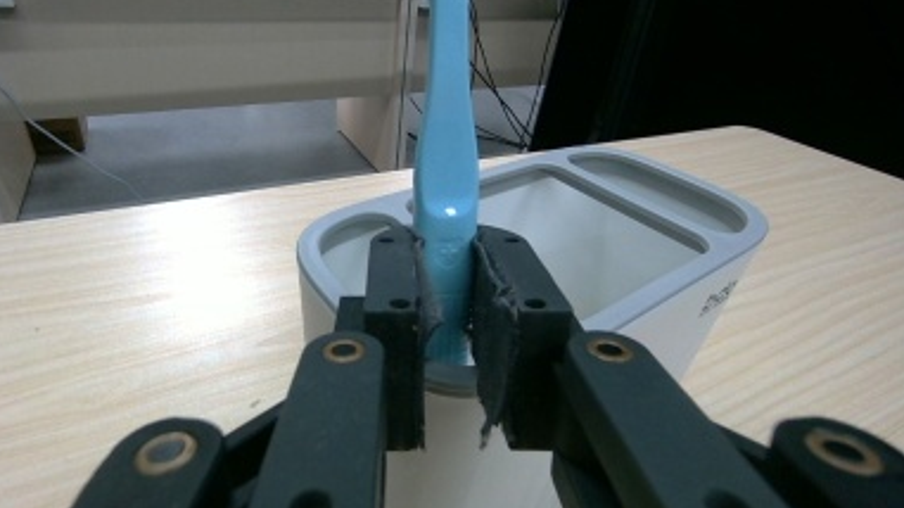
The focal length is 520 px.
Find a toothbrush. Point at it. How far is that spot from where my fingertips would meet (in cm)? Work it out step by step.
Where the fingertips would meet: at (450, 262), depth ≈ 11.2 cm
Toothbrush: at (447, 179), depth ≈ 9.4 cm
Forward = object depth - fingertip depth = 9.4 - 11.2 = -1.8 cm
Right of the fingertips ≈ -0.2 cm
Down from the fingertips ≈ -1.6 cm
Distance = sqrt(forward^2 + right^2 + down^2) = sqrt((-1.8)^2 + (-0.2)^2 + (-1.6)^2) = 2.4 cm
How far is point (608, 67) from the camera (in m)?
1.37
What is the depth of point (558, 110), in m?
1.45
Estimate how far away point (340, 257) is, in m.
0.15
